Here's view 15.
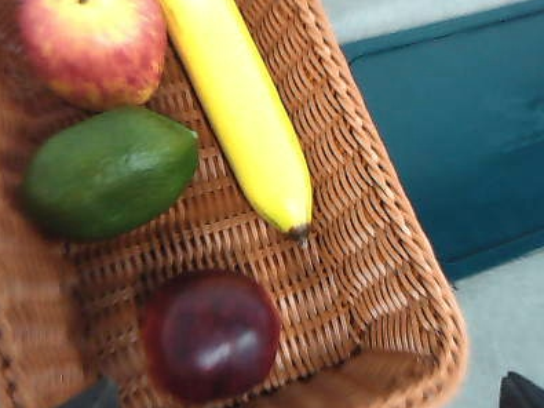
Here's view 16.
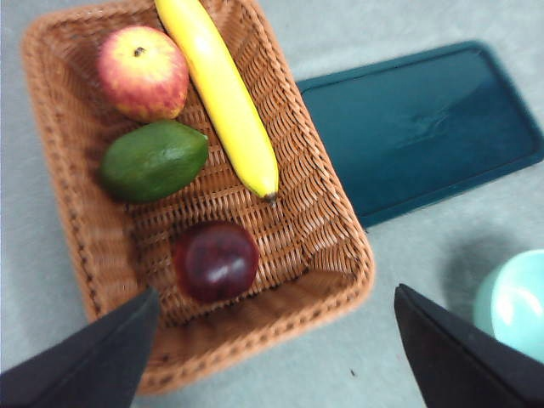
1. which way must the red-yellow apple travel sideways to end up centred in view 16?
Right.
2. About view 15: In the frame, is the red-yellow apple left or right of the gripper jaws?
Left.
